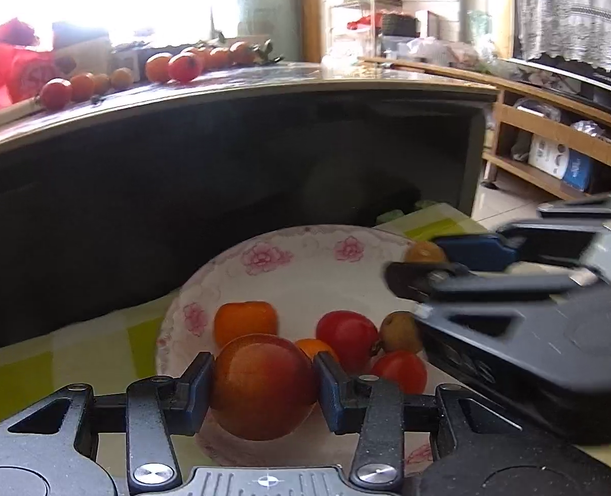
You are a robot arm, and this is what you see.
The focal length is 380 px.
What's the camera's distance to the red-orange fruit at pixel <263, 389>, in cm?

Estimated at 12.0 cm.

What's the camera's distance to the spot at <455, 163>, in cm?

Estimated at 36.0 cm.

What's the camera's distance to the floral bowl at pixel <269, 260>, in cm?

Estimated at 25.3 cm.

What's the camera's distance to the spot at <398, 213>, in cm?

Estimated at 33.6 cm.

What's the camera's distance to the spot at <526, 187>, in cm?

Estimated at 124.9 cm.

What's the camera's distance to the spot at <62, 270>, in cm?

Estimated at 20.9 cm.

